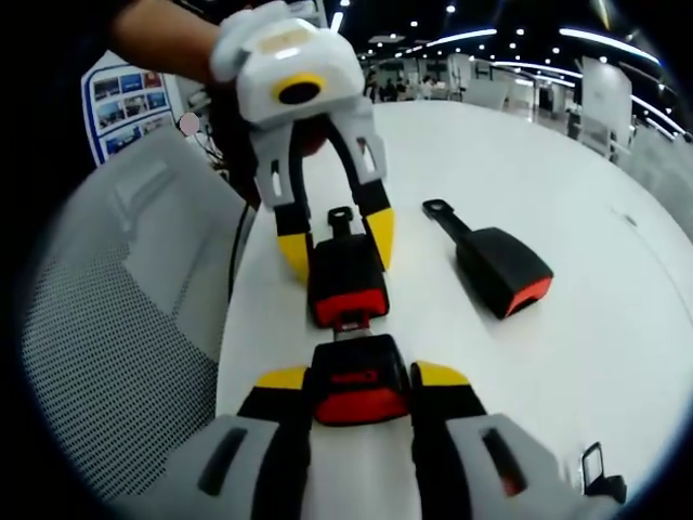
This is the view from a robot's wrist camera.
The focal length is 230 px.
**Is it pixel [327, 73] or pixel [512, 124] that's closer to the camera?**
pixel [327, 73]

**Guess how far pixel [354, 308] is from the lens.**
0.137 m

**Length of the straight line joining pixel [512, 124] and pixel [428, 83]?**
4.838 m

